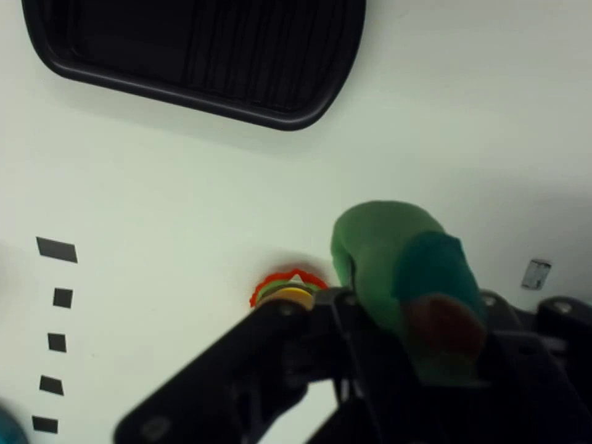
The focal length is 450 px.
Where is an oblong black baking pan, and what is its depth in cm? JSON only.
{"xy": [245, 60], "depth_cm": 36.6}
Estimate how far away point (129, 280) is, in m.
0.42
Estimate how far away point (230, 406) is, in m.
0.09
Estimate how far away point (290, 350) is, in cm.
11.7
